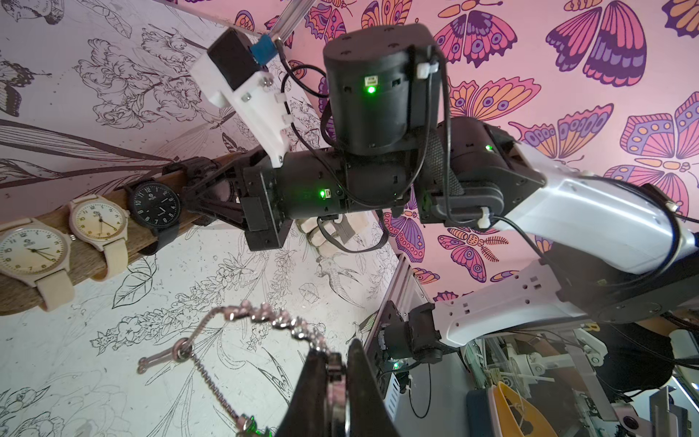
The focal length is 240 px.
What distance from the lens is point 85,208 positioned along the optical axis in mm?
179

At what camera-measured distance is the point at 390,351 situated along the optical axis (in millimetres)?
502

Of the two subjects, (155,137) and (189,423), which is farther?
(155,137)

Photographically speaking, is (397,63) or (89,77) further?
(89,77)

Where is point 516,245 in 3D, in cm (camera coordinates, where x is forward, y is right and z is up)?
(64.4, 46.9, -7.7)

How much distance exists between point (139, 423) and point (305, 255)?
291 millimetres

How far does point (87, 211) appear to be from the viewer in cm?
17.9

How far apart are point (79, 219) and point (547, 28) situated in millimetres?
758

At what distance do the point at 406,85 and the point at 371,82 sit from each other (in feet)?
0.075

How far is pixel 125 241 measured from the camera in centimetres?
20.0

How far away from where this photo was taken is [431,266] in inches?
30.13

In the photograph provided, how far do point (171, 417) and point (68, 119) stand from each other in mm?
317

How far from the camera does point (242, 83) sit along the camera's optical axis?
0.570 ft

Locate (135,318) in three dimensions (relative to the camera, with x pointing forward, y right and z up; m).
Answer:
(0.249, -0.205, -0.099)

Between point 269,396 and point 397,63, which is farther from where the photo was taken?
point 269,396

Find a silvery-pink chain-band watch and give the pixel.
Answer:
[272, 318]

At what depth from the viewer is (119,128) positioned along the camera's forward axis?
30.6 cm

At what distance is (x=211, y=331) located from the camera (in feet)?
0.971
